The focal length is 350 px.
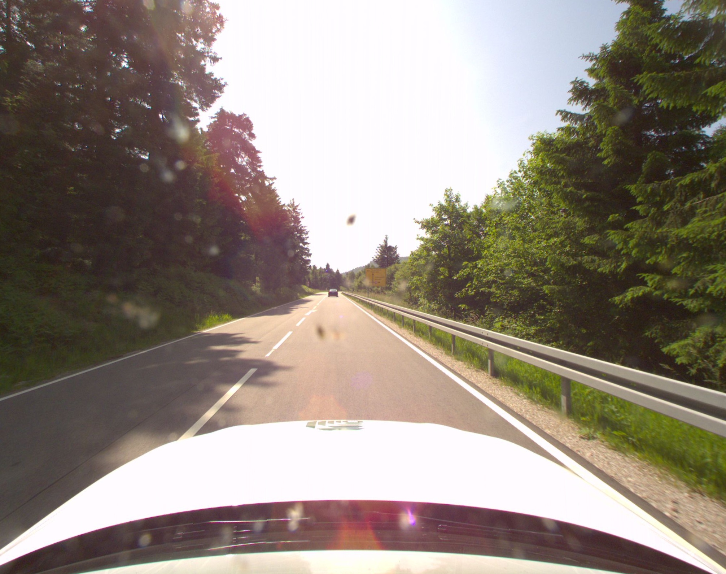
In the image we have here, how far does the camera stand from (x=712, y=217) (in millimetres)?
7757

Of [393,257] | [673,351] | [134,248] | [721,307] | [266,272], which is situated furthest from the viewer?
[393,257]

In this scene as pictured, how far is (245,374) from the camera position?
238 inches

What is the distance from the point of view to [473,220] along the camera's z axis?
24.1m

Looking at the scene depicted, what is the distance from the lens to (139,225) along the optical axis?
52.0 feet

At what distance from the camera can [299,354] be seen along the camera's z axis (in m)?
7.99

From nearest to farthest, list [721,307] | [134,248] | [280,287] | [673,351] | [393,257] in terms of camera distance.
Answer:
[721,307] → [673,351] → [134,248] → [280,287] → [393,257]

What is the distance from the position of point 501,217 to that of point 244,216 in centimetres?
2875

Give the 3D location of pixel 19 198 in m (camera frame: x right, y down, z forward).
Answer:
(-13.14, -3.32, 12.10)

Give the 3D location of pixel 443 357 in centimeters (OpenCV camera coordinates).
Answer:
(168, 150, 778)

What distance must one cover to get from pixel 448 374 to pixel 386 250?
221 feet

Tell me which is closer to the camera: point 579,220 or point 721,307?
point 721,307

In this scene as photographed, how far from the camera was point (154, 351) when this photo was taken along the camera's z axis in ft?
29.2

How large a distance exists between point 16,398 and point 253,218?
123 ft

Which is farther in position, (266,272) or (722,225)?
(266,272)

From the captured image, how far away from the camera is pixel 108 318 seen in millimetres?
12008

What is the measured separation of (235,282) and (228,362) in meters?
26.8

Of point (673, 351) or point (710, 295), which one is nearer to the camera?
point (710, 295)

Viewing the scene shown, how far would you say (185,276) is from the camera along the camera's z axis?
21.5 m

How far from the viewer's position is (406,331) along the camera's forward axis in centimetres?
1247

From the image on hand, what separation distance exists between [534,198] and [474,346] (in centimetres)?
1383

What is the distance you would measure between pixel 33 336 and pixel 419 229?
2419 cm

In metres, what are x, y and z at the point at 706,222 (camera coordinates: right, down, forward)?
(6.61, -1.24, 7.52)
